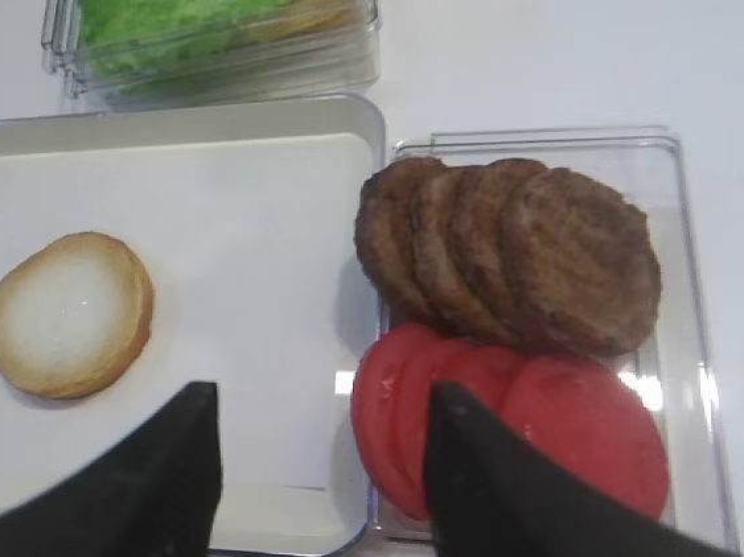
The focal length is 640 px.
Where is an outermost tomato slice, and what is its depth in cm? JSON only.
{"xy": [372, 401], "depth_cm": 26.0}
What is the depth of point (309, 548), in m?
0.282
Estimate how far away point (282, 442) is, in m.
0.323
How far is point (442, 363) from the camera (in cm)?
27.8
